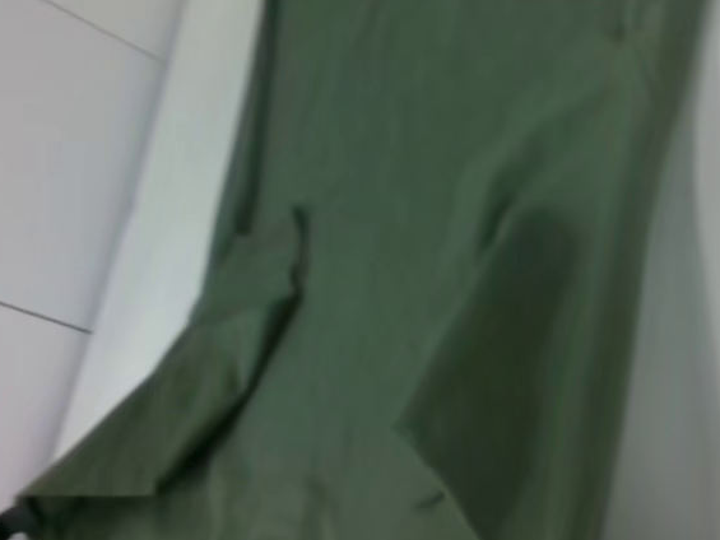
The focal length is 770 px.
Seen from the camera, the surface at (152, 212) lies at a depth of 85 centimetres.
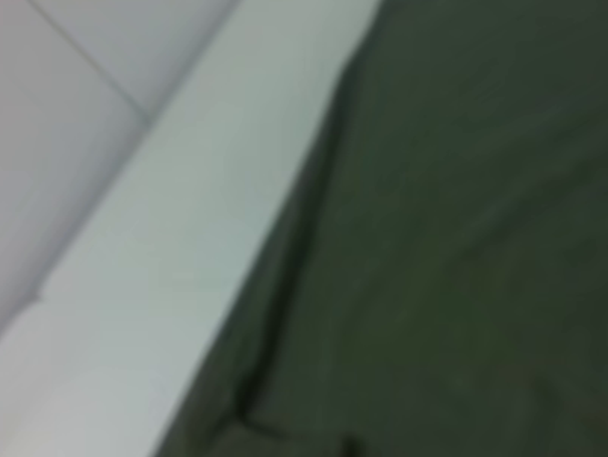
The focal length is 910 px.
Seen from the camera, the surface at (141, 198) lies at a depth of 84 centimetres.
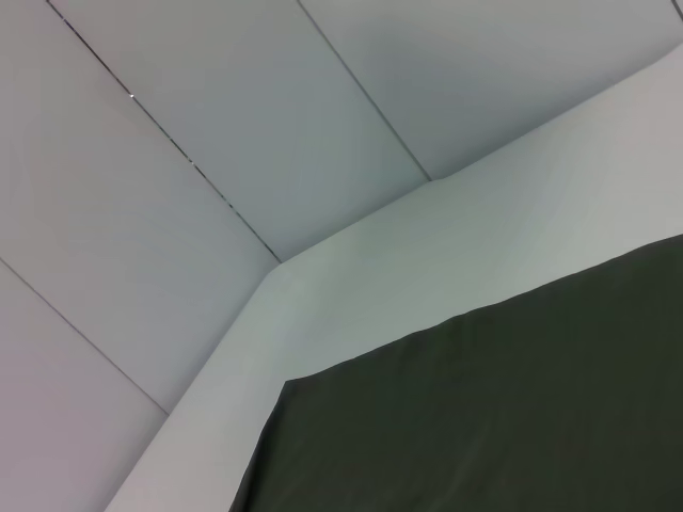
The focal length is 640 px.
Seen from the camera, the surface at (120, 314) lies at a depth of 99 centimetres.
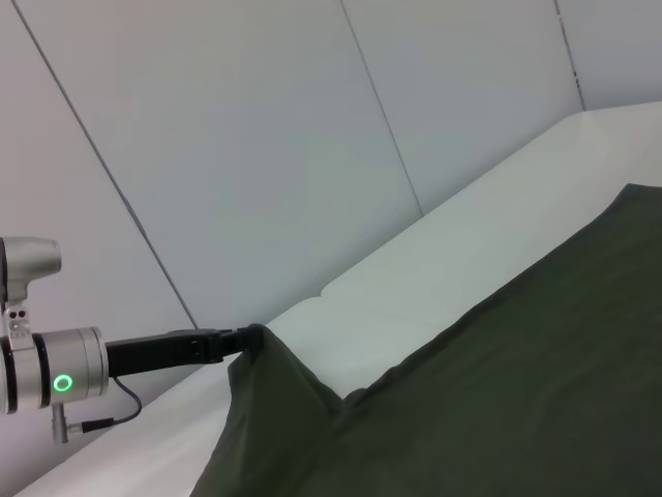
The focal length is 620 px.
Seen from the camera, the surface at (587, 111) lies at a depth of 110 centimetres.
